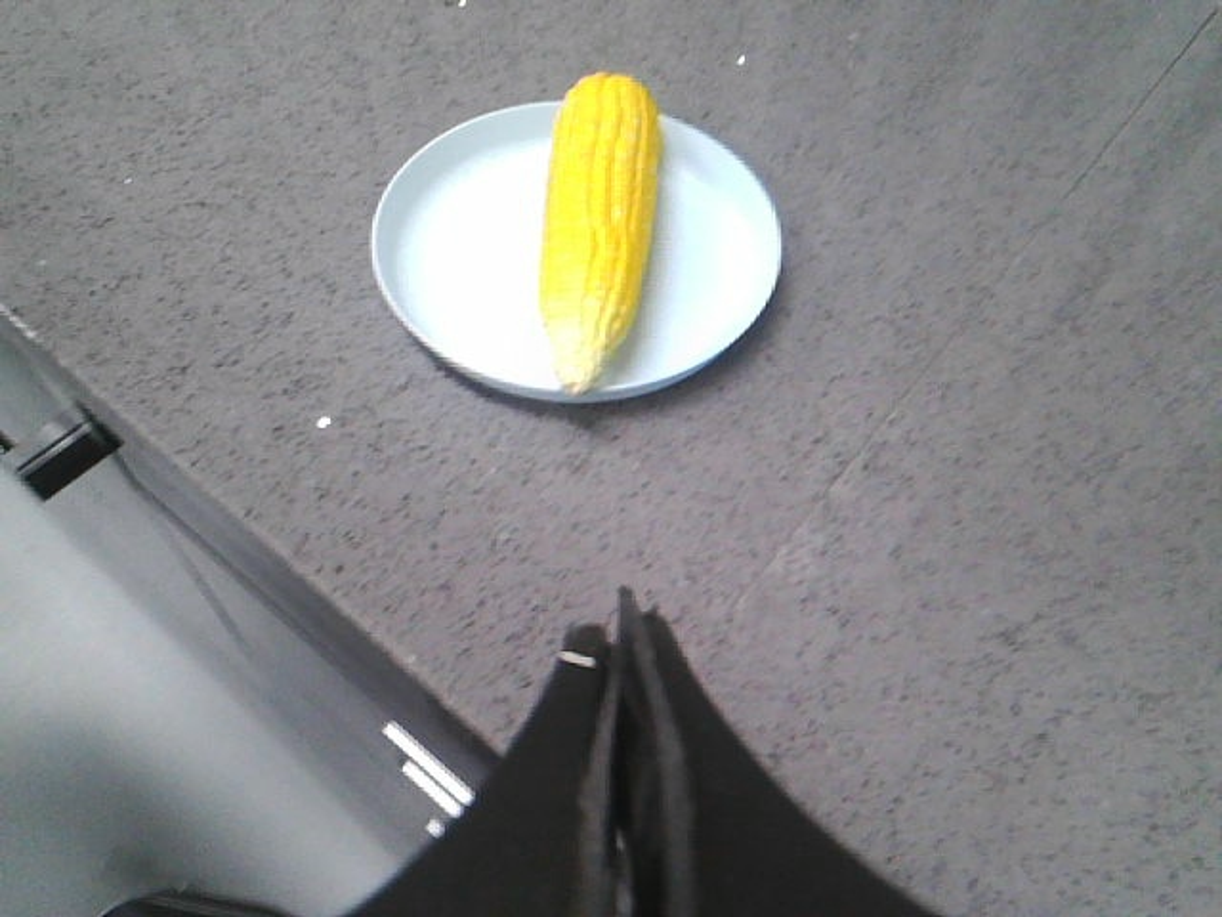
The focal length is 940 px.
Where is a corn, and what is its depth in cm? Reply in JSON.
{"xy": [608, 132], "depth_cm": 42.0}
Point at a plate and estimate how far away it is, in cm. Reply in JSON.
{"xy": [461, 211], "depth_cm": 45.4}
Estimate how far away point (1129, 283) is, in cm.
45.2
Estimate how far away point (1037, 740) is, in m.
0.323
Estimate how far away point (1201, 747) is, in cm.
32.4
